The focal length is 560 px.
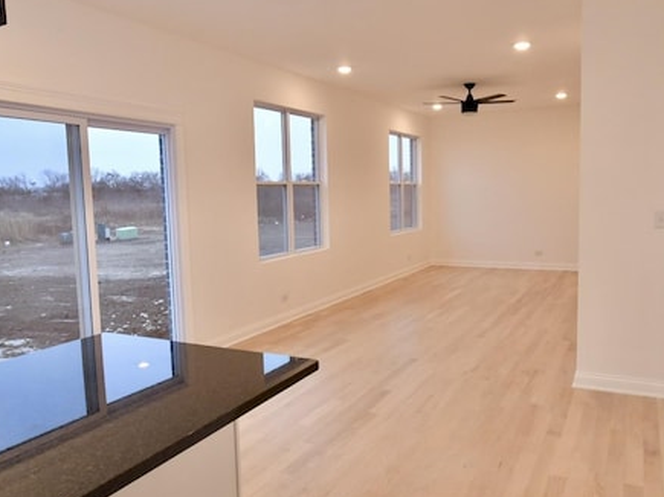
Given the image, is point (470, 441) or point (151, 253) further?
point (151, 253)

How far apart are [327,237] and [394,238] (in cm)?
203

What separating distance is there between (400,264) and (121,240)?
5.19 meters

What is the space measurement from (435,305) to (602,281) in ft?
9.71

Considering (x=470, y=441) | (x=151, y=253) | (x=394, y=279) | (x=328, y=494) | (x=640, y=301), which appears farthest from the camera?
(x=394, y=279)

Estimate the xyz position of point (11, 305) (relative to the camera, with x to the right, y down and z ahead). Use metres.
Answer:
(-1.91, 0.34, 3.43)

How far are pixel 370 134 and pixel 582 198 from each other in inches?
170

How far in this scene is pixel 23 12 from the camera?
3357mm

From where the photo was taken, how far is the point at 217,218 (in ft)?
16.1

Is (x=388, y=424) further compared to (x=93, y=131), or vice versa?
(x=93, y=131)

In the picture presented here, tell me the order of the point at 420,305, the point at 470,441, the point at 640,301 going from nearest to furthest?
the point at 470,441 → the point at 640,301 → the point at 420,305

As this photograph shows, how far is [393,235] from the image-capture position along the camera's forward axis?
8.38m

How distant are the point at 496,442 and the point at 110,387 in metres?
2.25

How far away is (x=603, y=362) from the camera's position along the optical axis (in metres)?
3.68

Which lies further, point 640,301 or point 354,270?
point 354,270

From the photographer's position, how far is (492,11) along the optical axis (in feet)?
13.0

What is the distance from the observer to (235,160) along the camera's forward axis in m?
5.12

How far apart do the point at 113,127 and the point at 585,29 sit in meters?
3.23

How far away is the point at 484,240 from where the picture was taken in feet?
31.0

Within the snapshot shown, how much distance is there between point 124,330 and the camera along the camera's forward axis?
13.9 ft

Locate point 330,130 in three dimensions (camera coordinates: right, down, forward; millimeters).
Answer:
(-12, -1393, 6659)

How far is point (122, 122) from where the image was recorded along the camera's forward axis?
13.4 ft

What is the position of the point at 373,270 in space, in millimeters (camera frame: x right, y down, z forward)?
(575, 307, 7747)
